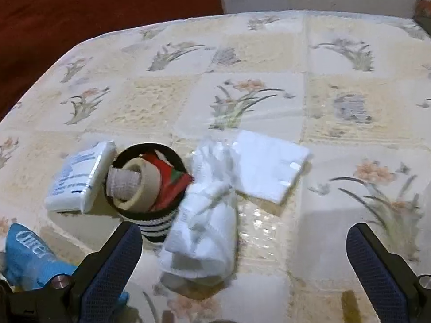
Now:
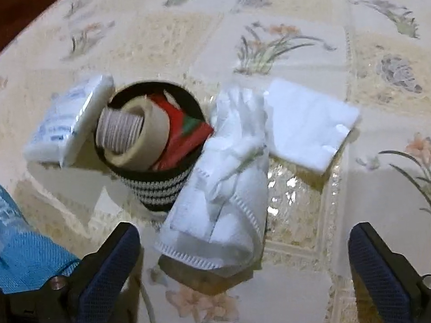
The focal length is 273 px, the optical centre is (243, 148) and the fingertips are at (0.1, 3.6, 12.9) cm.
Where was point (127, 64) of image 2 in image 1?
[123, 127]
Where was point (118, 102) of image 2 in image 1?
[120, 162]
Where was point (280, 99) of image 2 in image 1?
[245, 148]
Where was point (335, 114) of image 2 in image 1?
[287, 155]
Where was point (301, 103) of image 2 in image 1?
[260, 149]
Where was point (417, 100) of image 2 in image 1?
[367, 130]
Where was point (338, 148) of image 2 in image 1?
[292, 181]
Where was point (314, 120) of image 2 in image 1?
[270, 162]
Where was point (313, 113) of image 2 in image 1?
[270, 156]
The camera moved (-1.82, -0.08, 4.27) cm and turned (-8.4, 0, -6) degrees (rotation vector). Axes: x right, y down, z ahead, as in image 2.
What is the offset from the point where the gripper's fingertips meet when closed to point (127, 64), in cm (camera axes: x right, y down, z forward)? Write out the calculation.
In image 1: (123, 127)
Lens distortion: too large to triangulate
Depth ~ 20.1 cm
Right of the camera ~ -9.4 cm
Down from the camera ~ -6.8 cm
From the fingertips = (right, down, depth) - fingertips = (-9.4, -6.8, 20.1) - (0.1, 3.6, 12.9) = (-9.5, -10.4, 7.2) cm
Would closing now pinch that exact spot? no
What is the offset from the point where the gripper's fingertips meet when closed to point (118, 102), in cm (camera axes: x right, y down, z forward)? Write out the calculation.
In image 1: (120, 162)
Lens distortion: too large to triangulate
Depth ~ 13.6 cm
Right of the camera ~ -6.8 cm
Down from the camera ~ -2.5 cm
From the fingertips = (right, down, depth) - fingertips = (-6.8, -2.5, 13.6) - (0.1, 3.6, 12.9) = (-6.9, -6.1, 0.7) cm
Would closing now pinch that exact spot? no
